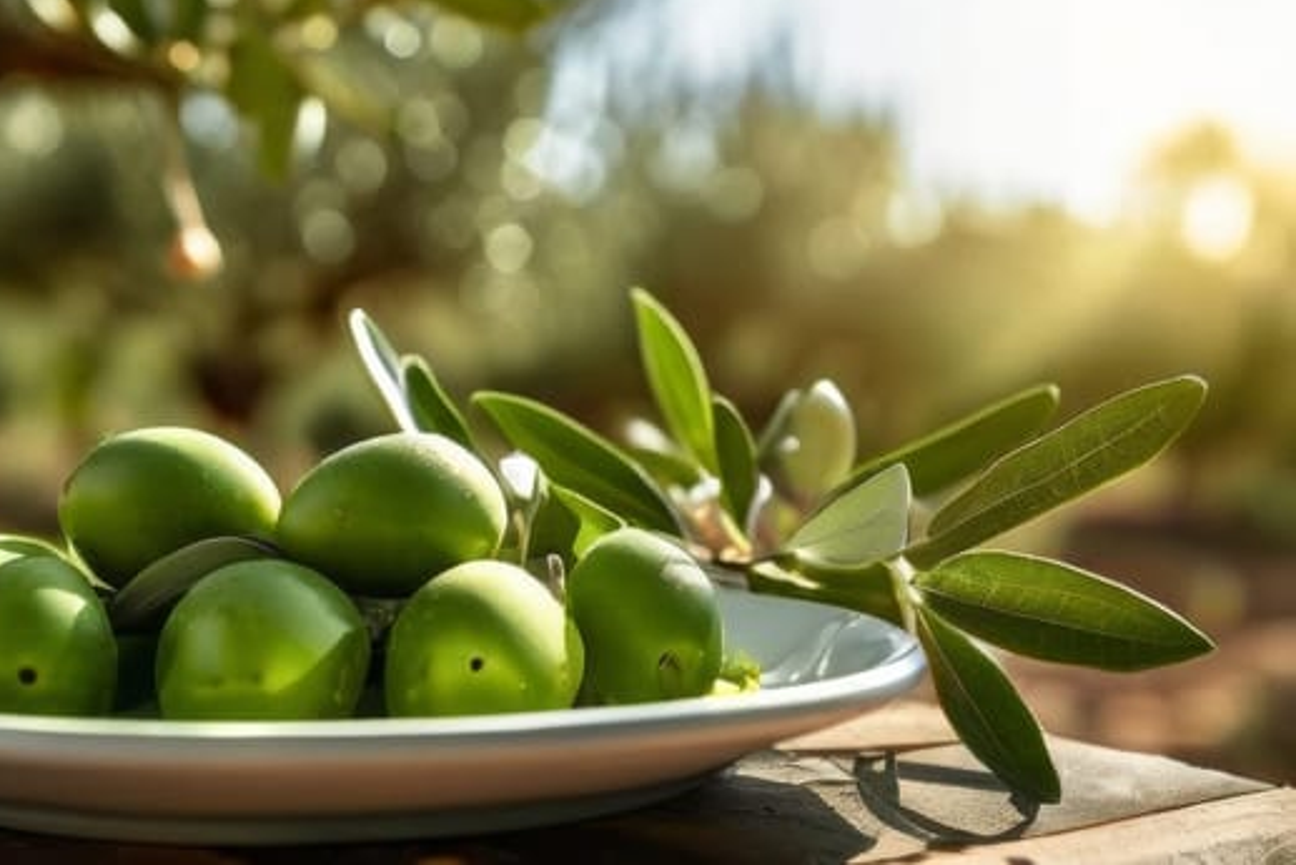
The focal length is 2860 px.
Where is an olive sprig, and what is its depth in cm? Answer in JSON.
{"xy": [846, 515], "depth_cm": 36.6}
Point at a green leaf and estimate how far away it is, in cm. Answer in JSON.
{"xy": [1064, 465], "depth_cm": 37.2}
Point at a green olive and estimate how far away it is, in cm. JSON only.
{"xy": [261, 648], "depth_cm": 32.0}
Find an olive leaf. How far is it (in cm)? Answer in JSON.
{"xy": [1056, 613], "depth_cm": 36.9}
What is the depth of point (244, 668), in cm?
32.0
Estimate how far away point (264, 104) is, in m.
0.463
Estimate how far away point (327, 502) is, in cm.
34.5
